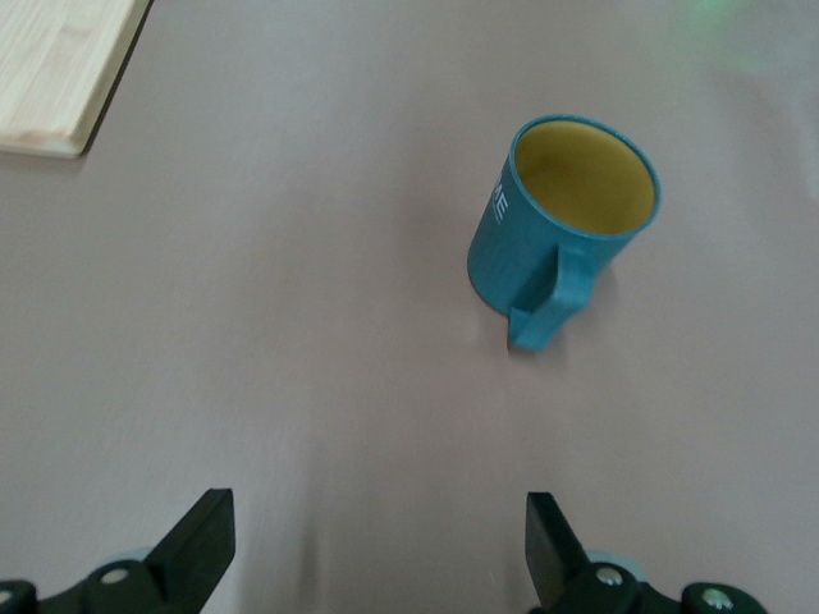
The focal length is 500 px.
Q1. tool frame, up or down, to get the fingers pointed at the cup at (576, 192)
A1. up

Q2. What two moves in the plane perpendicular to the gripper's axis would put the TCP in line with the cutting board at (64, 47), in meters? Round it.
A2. 0.23 m left and 0.23 m up

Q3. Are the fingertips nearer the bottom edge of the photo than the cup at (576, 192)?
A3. yes

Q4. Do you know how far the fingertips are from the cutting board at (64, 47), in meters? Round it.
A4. 0.37 m

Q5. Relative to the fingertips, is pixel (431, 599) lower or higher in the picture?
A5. lower

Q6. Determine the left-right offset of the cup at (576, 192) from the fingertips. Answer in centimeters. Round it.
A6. 11 cm right

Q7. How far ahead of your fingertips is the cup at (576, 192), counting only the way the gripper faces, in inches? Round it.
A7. 6 in

